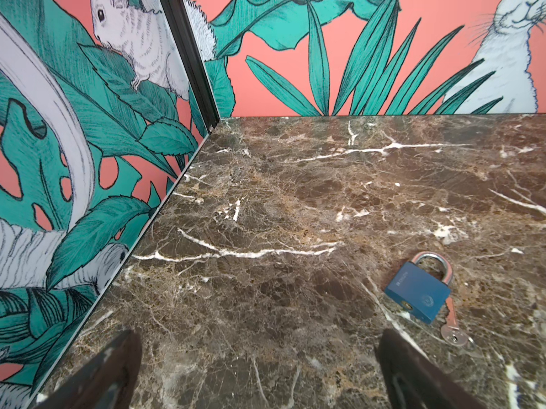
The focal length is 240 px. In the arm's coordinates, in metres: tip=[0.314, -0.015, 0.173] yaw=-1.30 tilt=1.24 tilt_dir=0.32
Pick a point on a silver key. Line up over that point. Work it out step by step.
Silver key: at (453, 334)
Where the gripper would land: (284, 404)
Error right in the picture ≈ 0.158 m
Error up in the picture ≈ 0.041 m
Picture right, in the arm's axes = (cos(yaw), sin(yaw)) = (cos(-1.30), sin(-1.30)) = (0.267, -0.964)
Picture up, in the arm's axes = (-sin(yaw), cos(yaw)) = (0.964, 0.267)
Move = error right × picture right + error up × picture up = 0.158 × (0.267, -0.964) + 0.041 × (0.964, 0.267) = (0.082, -0.141) m
Target = tip + move = (0.314, -0.015) + (0.082, -0.141) = (0.396, -0.156) m
Distance to move = √(0.082² + (-0.141)²) = 0.163 m
Lined up before the move (within 0.02 m)? 0.163 ≥ 0.02, so no
